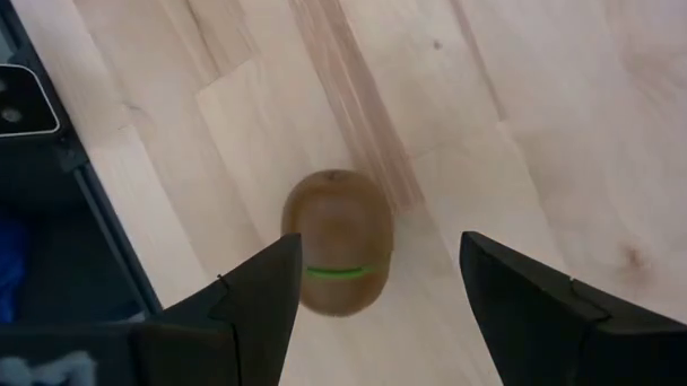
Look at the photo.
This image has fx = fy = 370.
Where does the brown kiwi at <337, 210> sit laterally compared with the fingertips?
Left: 1.4 cm

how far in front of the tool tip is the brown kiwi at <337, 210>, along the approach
4.0 cm

